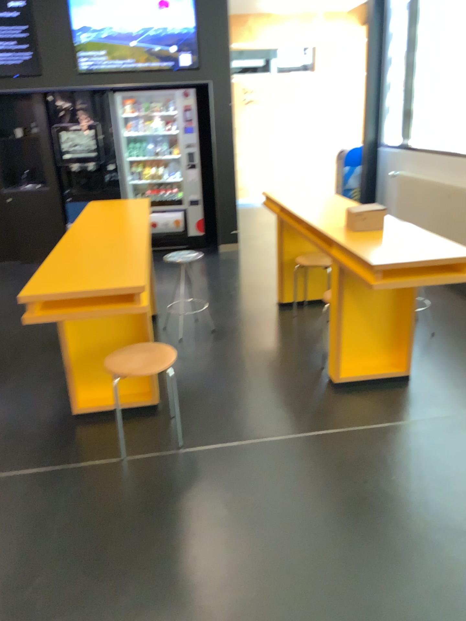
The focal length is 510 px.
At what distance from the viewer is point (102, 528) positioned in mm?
2064

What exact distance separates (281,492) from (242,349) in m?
1.46

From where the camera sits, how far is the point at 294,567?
1852 mm

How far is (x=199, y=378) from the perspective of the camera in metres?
3.21

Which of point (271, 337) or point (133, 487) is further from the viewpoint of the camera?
point (271, 337)

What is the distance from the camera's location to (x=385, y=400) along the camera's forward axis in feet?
9.48

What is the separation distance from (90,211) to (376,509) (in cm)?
288

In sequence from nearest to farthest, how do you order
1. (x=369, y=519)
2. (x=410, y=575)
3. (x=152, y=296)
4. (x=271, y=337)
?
(x=410, y=575), (x=369, y=519), (x=271, y=337), (x=152, y=296)

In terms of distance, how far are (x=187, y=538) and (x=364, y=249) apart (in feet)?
5.11

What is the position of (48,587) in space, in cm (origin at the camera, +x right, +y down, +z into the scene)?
(-65, 101, 182)

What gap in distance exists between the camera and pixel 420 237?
2686 mm

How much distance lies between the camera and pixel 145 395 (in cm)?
286

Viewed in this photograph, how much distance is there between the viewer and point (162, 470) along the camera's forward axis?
7.83 ft

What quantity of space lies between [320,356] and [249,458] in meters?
1.19

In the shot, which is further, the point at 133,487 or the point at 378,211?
the point at 378,211

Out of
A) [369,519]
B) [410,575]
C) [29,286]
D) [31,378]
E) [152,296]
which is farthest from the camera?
[152,296]

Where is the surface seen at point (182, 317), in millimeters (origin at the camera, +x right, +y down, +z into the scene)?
(-404, 114, 4145)

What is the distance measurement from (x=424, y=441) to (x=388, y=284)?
817 millimetres

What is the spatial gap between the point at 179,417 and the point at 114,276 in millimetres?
930

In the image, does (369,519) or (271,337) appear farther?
(271,337)

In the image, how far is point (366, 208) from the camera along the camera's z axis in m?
2.92

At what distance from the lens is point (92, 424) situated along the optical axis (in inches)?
109

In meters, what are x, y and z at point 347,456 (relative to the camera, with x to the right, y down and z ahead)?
(0.54, 0.72, 2.43)
